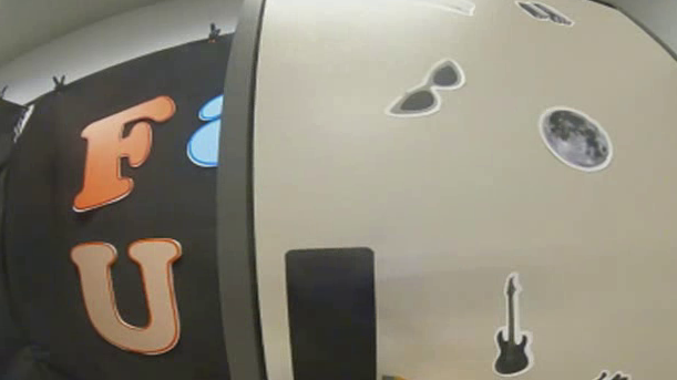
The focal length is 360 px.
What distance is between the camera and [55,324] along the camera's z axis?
60.0cm

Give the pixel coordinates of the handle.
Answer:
(331, 365)

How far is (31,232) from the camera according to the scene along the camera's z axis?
66.5 centimetres

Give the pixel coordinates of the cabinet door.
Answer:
(494, 213)

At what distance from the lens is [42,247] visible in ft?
2.15

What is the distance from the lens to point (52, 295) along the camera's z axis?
621 millimetres

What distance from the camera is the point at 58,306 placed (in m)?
0.61

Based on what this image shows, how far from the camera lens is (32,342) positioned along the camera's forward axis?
0.57 m

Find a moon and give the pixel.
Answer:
[576,139]

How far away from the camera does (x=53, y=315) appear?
1.989 ft

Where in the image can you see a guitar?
(509, 337)
